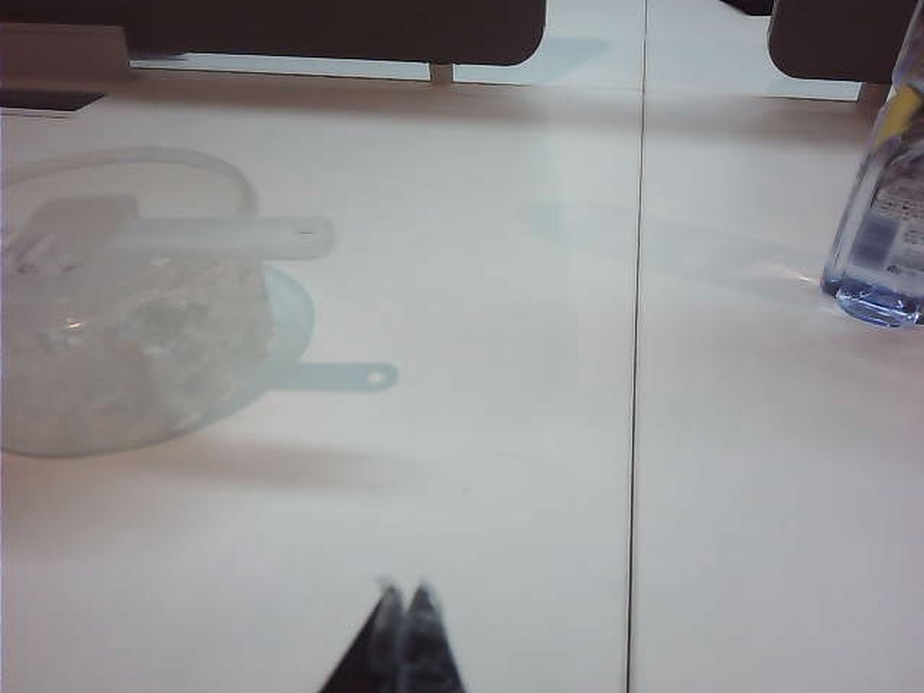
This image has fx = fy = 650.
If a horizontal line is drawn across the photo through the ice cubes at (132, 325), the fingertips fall below it.
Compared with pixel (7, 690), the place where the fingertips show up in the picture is higher.
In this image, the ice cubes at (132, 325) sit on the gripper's left.
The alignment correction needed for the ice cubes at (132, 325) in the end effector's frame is 12.6 centimetres to the left and 4.6 centimetres down.
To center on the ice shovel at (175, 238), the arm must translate left.
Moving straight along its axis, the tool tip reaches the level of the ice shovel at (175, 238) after 18.8 centimetres.
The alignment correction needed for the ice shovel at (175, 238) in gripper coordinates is 11.6 centimetres to the left and 2.3 centimetres down.
